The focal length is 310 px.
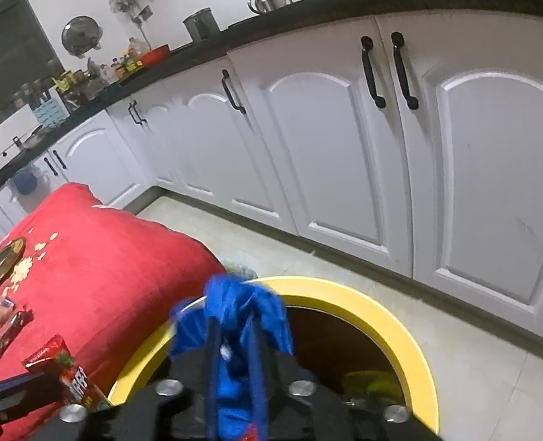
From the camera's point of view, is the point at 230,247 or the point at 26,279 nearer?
the point at 26,279

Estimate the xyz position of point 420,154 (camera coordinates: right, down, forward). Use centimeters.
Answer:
(26.5, -12.1, 49.6)

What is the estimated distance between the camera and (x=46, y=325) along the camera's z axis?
0.248 m

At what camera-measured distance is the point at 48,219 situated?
1.688 feet

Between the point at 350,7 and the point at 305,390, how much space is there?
509 mm

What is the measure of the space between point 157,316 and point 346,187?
538mm

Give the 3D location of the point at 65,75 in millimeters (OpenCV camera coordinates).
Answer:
(-1405, -1083, 1660)

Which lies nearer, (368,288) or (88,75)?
(368,288)

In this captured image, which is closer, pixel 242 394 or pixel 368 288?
pixel 242 394

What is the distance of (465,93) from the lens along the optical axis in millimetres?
363

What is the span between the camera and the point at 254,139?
2.727 ft

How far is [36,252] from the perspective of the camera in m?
0.406

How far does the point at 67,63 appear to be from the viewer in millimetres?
1684

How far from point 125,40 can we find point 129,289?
2370 millimetres

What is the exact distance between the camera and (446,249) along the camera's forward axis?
57.3cm

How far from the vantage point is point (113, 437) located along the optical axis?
0.056 metres

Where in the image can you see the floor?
(514, 399)

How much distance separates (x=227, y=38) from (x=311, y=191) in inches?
17.14
